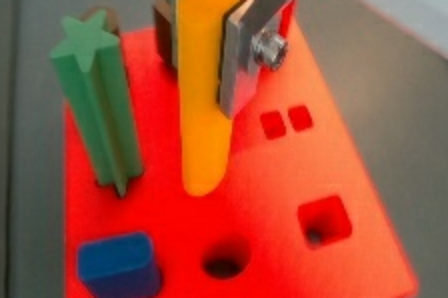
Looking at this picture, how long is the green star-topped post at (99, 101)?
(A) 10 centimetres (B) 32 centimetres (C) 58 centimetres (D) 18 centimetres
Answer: (A) 10 centimetres
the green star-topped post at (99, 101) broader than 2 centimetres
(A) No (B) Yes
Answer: (B) Yes
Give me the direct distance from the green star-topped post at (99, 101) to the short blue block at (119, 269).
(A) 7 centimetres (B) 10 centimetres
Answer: (A) 7 centimetres
